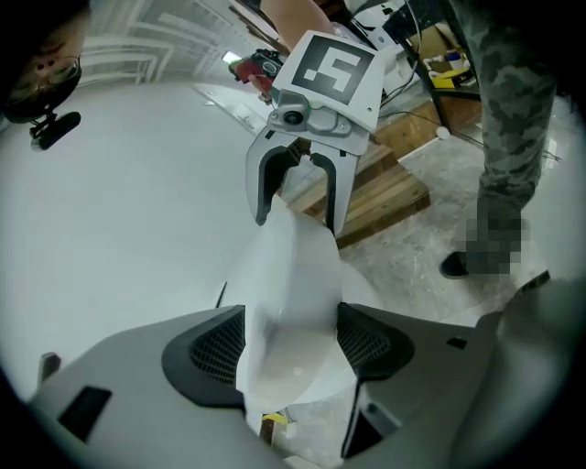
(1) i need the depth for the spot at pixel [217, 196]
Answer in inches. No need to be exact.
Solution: 34
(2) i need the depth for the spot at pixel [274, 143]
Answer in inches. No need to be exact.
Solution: 5
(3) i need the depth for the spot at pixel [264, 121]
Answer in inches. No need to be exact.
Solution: 87
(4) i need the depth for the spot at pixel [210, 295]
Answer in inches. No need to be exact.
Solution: 23
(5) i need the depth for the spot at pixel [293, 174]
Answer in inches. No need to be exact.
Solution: 62
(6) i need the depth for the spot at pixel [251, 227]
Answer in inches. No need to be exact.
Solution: 39
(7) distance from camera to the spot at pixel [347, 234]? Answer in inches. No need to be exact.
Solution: 30
